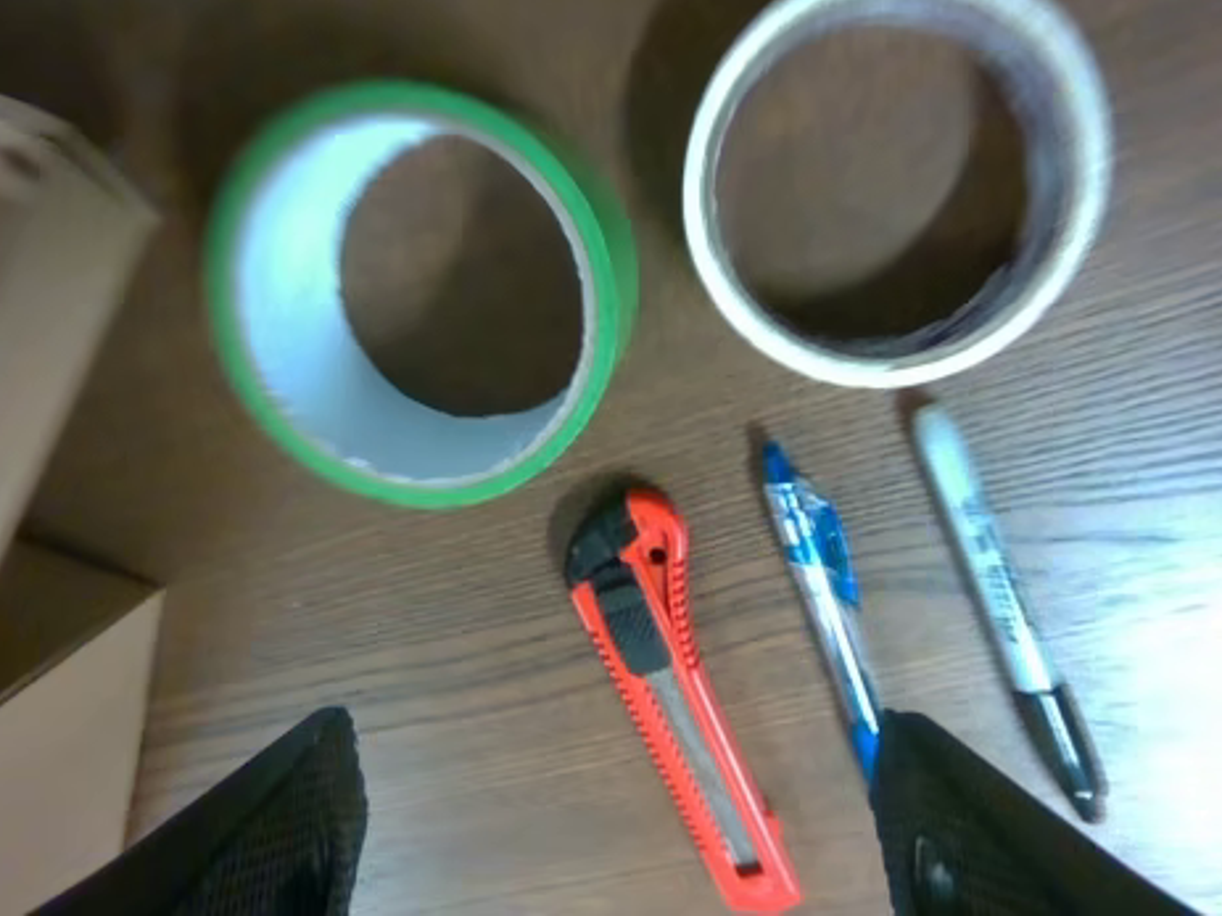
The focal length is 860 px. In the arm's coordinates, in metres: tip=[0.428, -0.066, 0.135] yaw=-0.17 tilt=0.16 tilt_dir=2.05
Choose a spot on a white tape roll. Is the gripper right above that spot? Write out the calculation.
White tape roll: at (967, 3)
Spot straight below the gripper: (680, 410)
Offset right in the image ≈ 0.060 m
Offset up in the image ≈ 0.096 m
Image right, in the arm's axes = (cos(yaw), sin(yaw)) = (cos(-0.17), sin(-0.17)) = (0.986, -0.169)
Image up, in the arm's axes = (-sin(yaw), cos(yaw)) = (0.169, 0.986)
Move = offset right · image right + offset up · image up = 0.060 · (0.986, -0.169) + 0.096 · (0.169, 0.986) = (0.075, 0.085) m
New position = tip + move = (0.428, -0.066) + (0.075, 0.085) = (0.503, 0.019) m
Distance to move = √(0.075² + 0.085²) = 0.113 m
Lined up (within 0.02 m)? 0.113 ≥ 0.02, so no
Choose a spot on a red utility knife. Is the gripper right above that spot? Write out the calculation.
Red utility knife: at (626, 555)
Spot straight below the gripper: (680, 410)
Offset right in the image ≈ -0.013 m
Offset up in the image ≈ -0.040 m
Image right, in the arm's axes = (cos(yaw), sin(yaw)) = (cos(-0.17), sin(-0.17)) = (0.986, -0.169)
Image up, in the arm's axes = (-sin(yaw), cos(yaw)) = (0.169, 0.986)
Move = offset right · image right + offset up · image up = -0.013 · (0.986, -0.169) + (-0.040) · (0.169, 0.986) = (-0.020, -0.037) m
New position = tip + move = (0.428, -0.066) + (-0.020, -0.037) = (0.408, -0.103) m
Distance to move = √((-0.020)² + (-0.037)²) = 0.042 m
Lined up (within 0.02 m)? 0.042 ≥ 0.02, so no
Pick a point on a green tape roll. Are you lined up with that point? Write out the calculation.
Green tape roll: at (410, 455)
Spot straight below the gripper: (680, 410)
Offset right in the image ≈ -0.063 m
Offset up in the image ≈ -0.004 m
Image right, in the arm's axes = (cos(yaw), sin(yaw)) = (cos(-0.17), sin(-0.17)) = (0.986, -0.169)
Image up, in the arm's axes = (-sin(yaw), cos(yaw)) = (0.169, 0.986)
Move = offset right · image right + offset up · image up = -0.063 · (0.986, -0.169) + (-0.004) · (0.169, 0.986) = (-0.063, 0.007) m
New position = tip + move = (0.428, -0.066) + (-0.063, 0.007) = (0.365, -0.059) m
Distance to move = √((-0.063)² + 0.007²) = 0.063 m
Lined up (within 0.02 m)? 0.063 ≥ 0.02, so no
